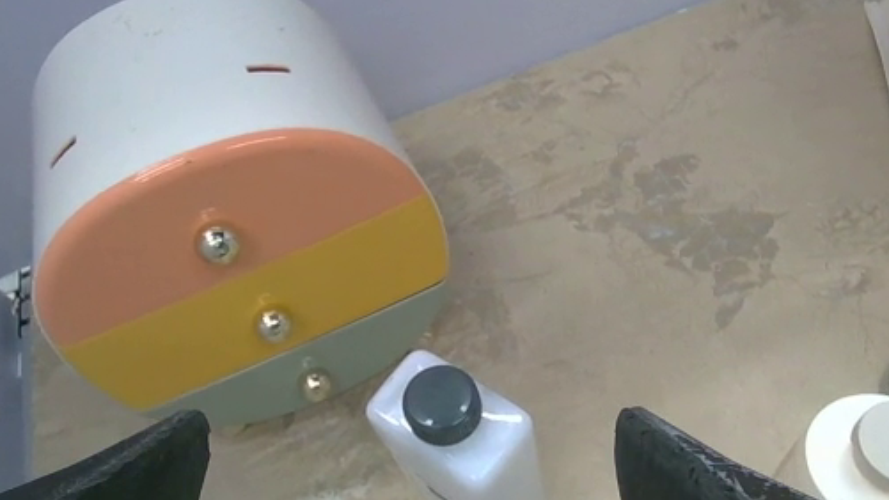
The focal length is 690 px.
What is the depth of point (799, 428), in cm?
45.6
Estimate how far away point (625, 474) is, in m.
0.141
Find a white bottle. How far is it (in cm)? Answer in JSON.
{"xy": [456, 437], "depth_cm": 31.1}
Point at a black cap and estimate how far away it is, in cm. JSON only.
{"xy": [440, 398], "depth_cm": 31.1}
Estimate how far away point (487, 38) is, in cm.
65.3
